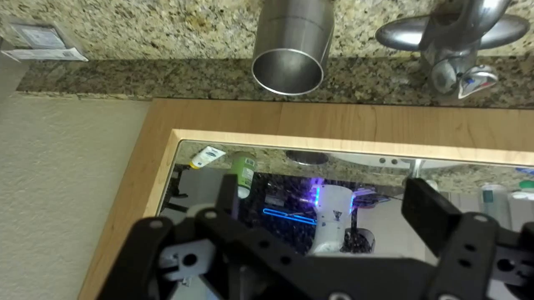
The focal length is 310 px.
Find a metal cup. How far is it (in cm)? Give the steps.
Pixel: (295, 23)
Edge pixels: (256, 39), (329, 50)
Span in pixels = sqrt((329 - 256)**2 + (50 - 39)**2) = 74 px
Physical span ~ 7.9 cm
Depth = focal length * physical span / span in pixels = 310 * 7.9 / 74 = 33.1 cm
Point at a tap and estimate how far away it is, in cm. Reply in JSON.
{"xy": [447, 36], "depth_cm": 31.4}
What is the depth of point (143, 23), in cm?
46.2
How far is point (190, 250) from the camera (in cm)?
11.1
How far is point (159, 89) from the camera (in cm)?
50.6
